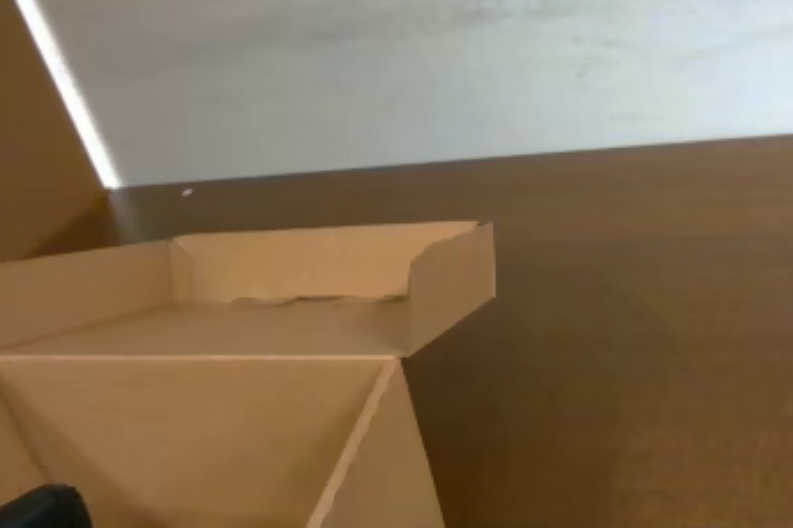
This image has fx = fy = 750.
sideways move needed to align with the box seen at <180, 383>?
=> left by 111 mm
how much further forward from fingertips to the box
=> 172 mm
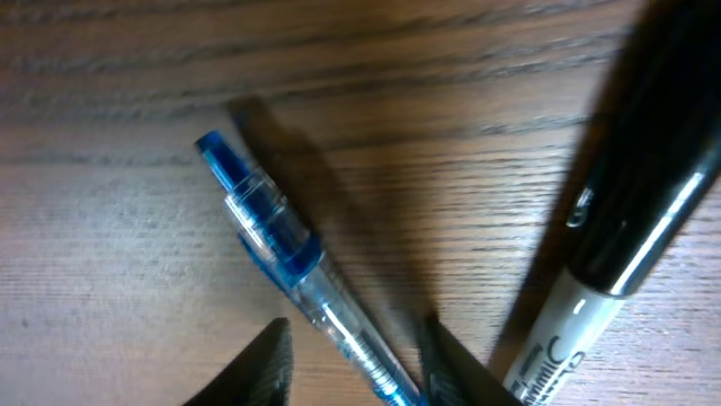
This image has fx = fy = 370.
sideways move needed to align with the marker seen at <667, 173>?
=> right by 48 mm
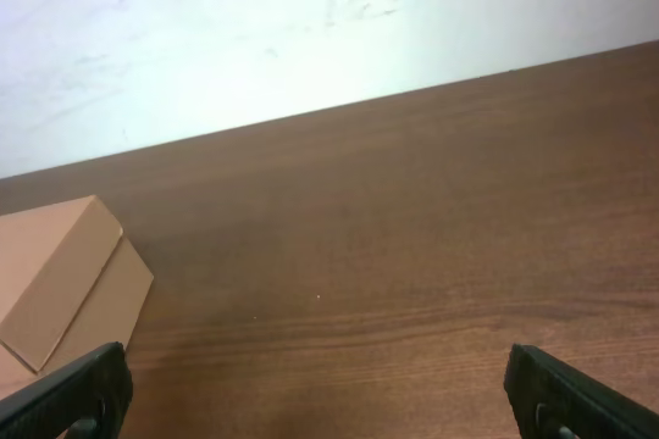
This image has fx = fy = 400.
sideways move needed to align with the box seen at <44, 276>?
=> left by 176 mm
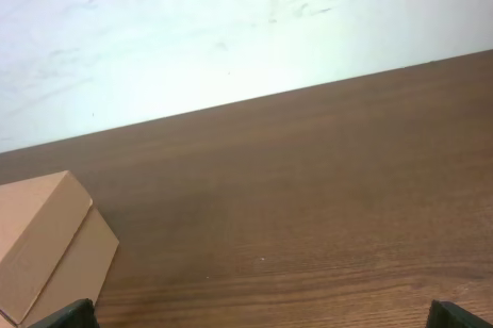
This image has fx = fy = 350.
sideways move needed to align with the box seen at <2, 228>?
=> left by 200 mm
